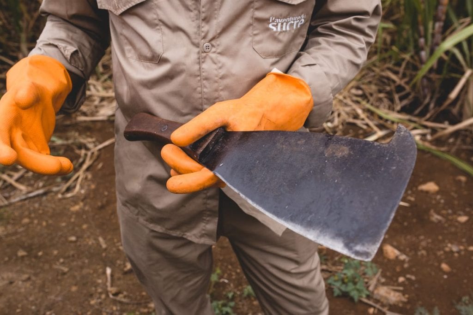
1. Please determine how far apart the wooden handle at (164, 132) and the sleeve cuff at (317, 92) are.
The distance is about 246 millimeters.
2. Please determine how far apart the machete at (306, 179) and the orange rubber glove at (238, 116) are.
The distance is about 140 millimeters.
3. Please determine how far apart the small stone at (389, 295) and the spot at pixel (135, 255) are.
The distance is about 675 millimeters.
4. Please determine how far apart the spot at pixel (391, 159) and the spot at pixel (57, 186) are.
The distance is about 1349 millimeters.
